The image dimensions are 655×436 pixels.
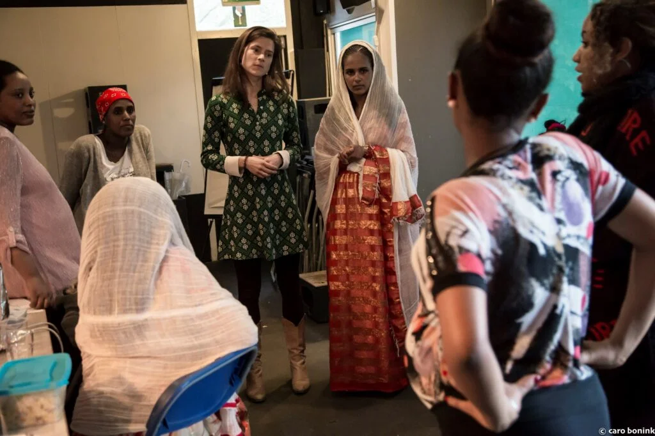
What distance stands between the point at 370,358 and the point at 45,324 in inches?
55.3

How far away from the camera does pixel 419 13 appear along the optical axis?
3059mm

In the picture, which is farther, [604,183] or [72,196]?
[72,196]

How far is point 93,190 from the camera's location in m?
2.72

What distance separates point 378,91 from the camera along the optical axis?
8.27 ft

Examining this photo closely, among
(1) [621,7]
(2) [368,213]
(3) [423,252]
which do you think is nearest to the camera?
(3) [423,252]

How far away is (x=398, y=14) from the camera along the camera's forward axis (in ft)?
9.93

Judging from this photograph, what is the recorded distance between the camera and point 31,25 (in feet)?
15.0

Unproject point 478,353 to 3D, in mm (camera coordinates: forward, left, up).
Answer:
(759, -191, -171)

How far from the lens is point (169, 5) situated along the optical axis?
4.82m

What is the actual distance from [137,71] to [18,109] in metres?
3.08

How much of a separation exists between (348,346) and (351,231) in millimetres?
501

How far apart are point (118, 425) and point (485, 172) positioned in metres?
0.90

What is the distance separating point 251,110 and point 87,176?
830 mm

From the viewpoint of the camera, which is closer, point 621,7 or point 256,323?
point 621,7

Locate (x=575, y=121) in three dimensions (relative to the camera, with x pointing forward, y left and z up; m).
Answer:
(1.42, -0.59, 0.23)

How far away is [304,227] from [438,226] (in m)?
1.81

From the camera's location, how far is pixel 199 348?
4.11 ft

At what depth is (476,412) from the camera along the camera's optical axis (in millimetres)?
819

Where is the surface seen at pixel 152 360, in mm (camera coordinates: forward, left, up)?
(1238, 360, -294)

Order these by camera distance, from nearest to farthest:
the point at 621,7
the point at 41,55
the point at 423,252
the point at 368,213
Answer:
the point at 423,252, the point at 621,7, the point at 368,213, the point at 41,55

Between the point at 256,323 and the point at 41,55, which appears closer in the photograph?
the point at 256,323

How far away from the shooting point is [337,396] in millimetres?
2596
